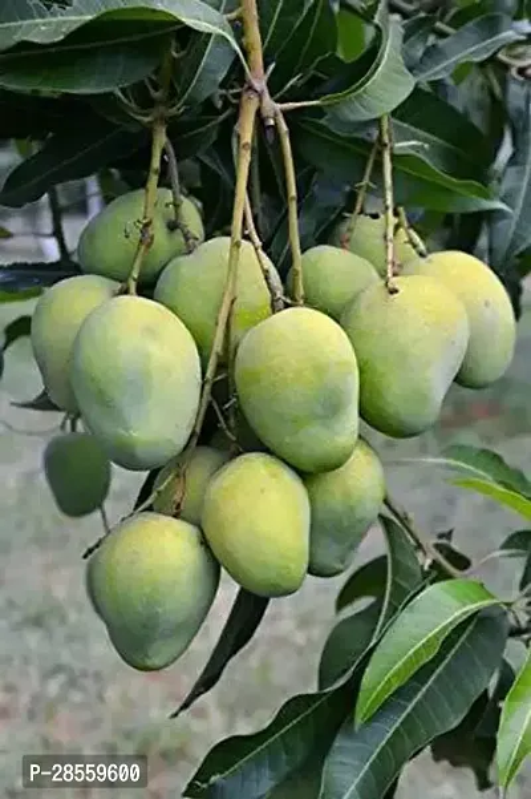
(1) What's the cluster of mango at column 275, row 412's width?
Solution: Maybe 0.280 m.
(2) What's the mango at column 137, row 380's width?
Solution: Maybe 0.072 m.
(3) What's the mango leaf at column 417, row 638's width?
Solution: Maybe 0.033 m.
(4) Looking at this photo, what's the depth of the mango leaf at column 417, row 638?
Solution: The mango leaf at column 417, row 638 sits about 1.287 m away.
(5) Could you tell me how long the fruit stalk at column 291, row 206 is in the real world?
Solution: close to 0.118 m
